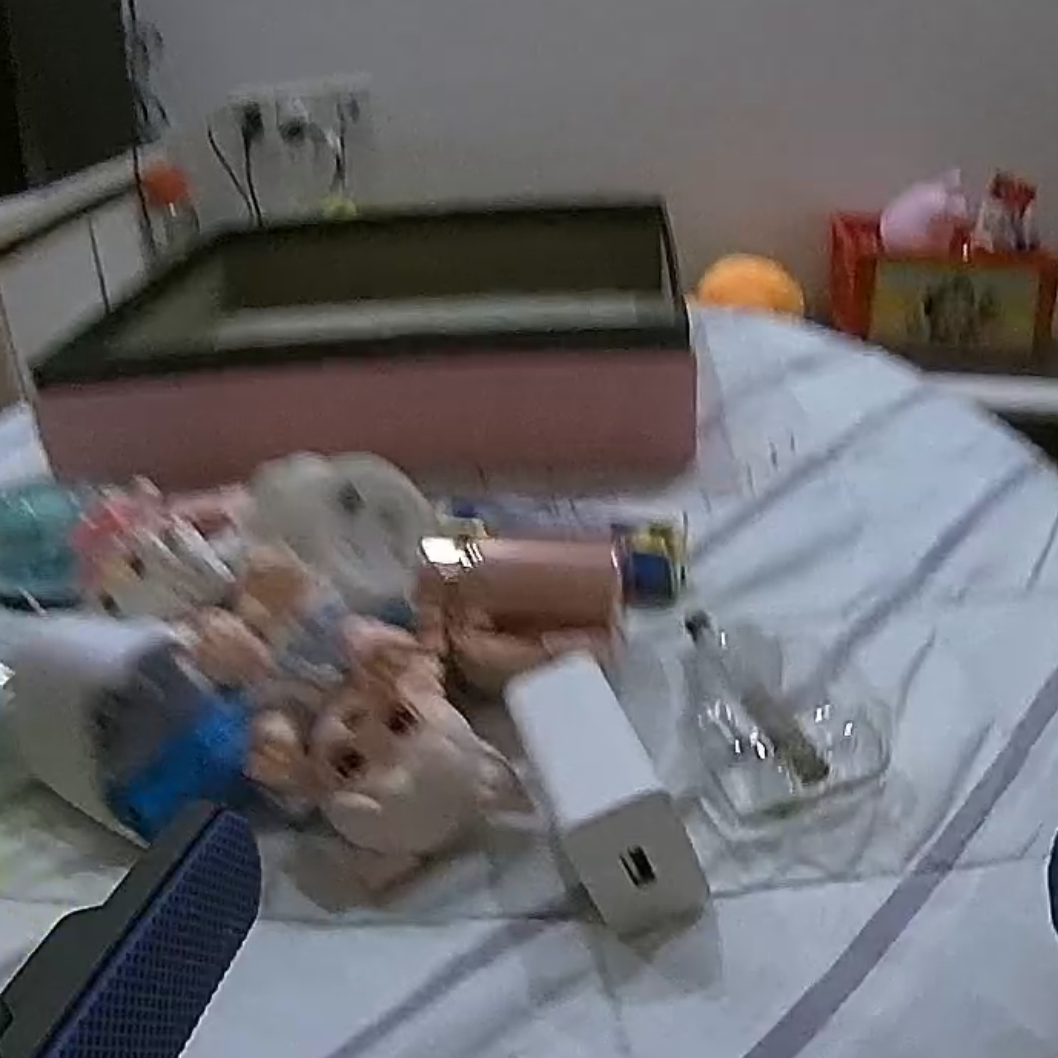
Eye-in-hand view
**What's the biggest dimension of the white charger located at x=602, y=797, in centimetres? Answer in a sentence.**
The span of the white charger located at x=602, y=797 along its longest direction is 6.3 cm.

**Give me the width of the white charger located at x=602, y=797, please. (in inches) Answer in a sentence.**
The estimated width of the white charger located at x=602, y=797 is 0.9 in.

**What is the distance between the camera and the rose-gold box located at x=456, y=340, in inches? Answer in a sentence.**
Relative to the camera, the rose-gold box located at x=456, y=340 sits at a depth of 13.5 in.

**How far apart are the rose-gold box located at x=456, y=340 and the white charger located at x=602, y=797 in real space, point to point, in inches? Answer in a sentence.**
The real-world distance between the rose-gold box located at x=456, y=340 and the white charger located at x=602, y=797 is approximately 8.4 in.

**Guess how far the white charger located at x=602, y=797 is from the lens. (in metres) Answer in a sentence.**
The white charger located at x=602, y=797 sits 0.181 m from the camera.

